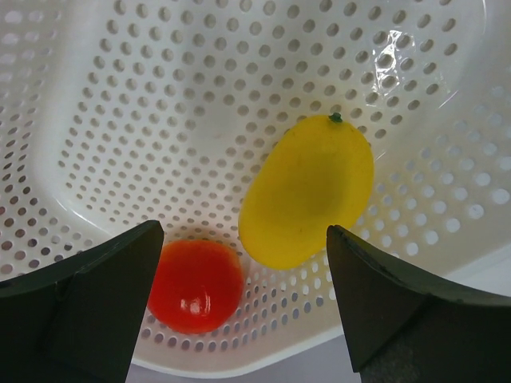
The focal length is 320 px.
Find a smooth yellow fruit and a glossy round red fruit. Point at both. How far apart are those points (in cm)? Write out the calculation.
Smooth yellow fruit: pixel (313, 183), depth ≈ 16.4 cm
Glossy round red fruit: pixel (197, 285), depth ≈ 23.1 cm
Difference across the image ≈ 10.2 cm
Depth difference = 23.1 - 16.4 = 6.7 cm
Straight-line distance = √(difference across the image² + depth difference²) = √(10.2² + 6.7²) = 12.2 cm
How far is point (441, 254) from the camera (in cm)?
15.8
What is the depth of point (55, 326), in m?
0.07
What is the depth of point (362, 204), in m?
0.17
